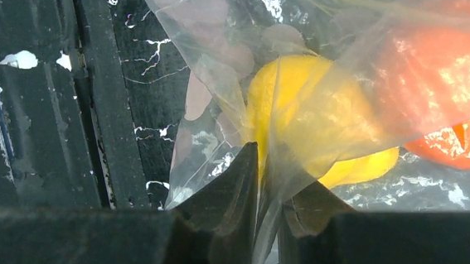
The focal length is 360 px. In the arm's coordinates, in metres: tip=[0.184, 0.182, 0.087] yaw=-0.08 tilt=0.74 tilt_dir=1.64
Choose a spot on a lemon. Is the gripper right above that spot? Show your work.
Lemon: pixel (309, 130)
Going straight down, the gripper lands at: (282, 115)
Error right in the image ≈ 0.018 m
Error up in the image ≈ 0.004 m
Image right, in the arm's axes = (cos(yaw), sin(yaw)) = (cos(-0.08), sin(-0.08)) = (0.997, -0.080)
Image up, in the arm's axes = (-sin(yaw), cos(yaw)) = (0.080, 0.997)
Move = error right × image right + error up × image up = 0.018 × (0.997, -0.080) + 0.004 × (0.080, 0.997) = (0.018, 0.003) m
Target = tip + move = (0.184, 0.182) + (0.018, 0.003) = (0.202, 0.185) m
Distance to move = √(0.018² + 0.003²) = 0.018 m
Lined up (within 0.02 m)? 0.018 < 0.02, so yes
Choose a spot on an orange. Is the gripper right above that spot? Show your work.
Orange: pixel (466, 68)
Going straight down, the gripper lands at: (282, 115)
Error right in the image ≈ 0.086 m
Error up in the image ≈ 0.032 m
Image right, in the arm's axes = (cos(yaw), sin(yaw)) = (cos(-0.08), sin(-0.08)) = (0.997, -0.080)
Image up, in the arm's axes = (-sin(yaw), cos(yaw)) = (0.080, 0.997)
Move = error right × image right + error up × image up = 0.086 × (0.997, -0.080) + 0.032 × (0.080, 0.997) = (0.088, 0.025) m
Target = tip + move = (0.184, 0.182) + (0.088, 0.025) = (0.272, 0.207) m
Distance to move = √(0.088² + 0.025²) = 0.091 m
Lined up (within 0.02 m)? 0.091 ≥ 0.02, so no
